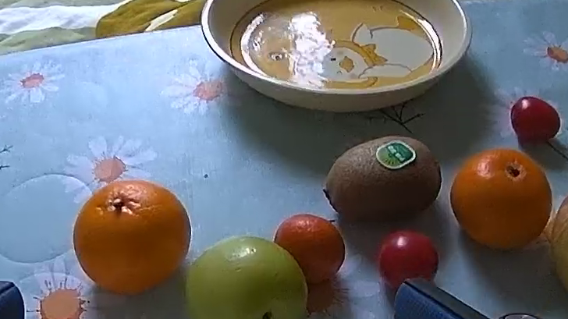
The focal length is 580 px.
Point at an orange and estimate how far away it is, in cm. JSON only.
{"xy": [133, 231], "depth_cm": 28.0}
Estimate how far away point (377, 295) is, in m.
0.29
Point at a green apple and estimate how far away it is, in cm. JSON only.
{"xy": [246, 287], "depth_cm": 25.0}
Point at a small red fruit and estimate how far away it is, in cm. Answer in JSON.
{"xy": [537, 122], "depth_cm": 33.8}
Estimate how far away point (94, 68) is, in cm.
46.0
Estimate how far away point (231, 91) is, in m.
0.42
